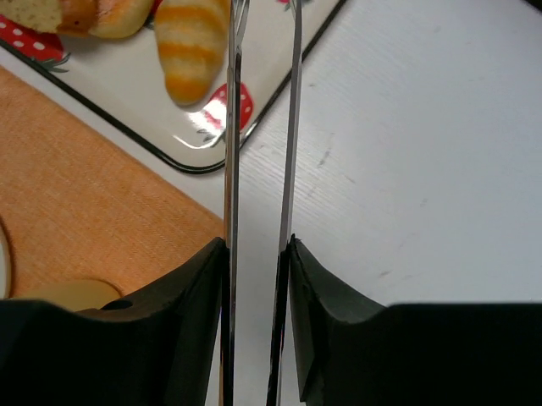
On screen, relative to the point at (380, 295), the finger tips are higher.
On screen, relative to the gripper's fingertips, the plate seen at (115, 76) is higher.
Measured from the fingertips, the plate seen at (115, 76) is 25.3 cm away.
